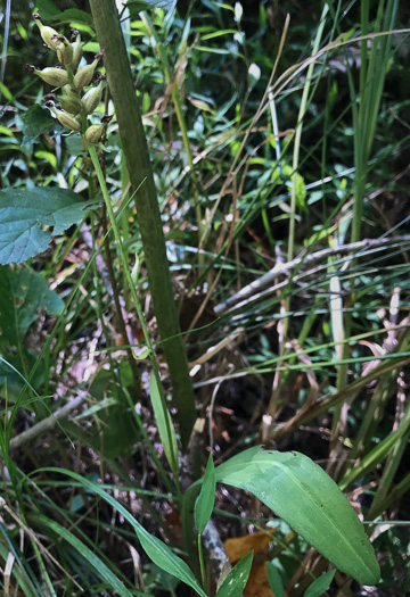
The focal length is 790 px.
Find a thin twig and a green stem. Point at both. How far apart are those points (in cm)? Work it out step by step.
Thin twig: at (47, 422), depth ≈ 38.2 cm
Green stem: at (131, 288), depth ≈ 28.2 cm
Offset in the image plane ≈ 8.1 cm
Depth offset = 38.2 − 28.2 = 10.0 cm
Distance = √(offset in the image plane² + depth offset²) = √(8.1² + 10.0²) = 12.9 cm
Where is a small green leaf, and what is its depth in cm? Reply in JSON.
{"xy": [164, 424], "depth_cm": 35.5}
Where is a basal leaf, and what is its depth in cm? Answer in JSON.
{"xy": [306, 506], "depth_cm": 27.6}
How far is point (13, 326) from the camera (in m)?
0.40
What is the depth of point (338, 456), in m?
0.41
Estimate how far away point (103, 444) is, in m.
0.38
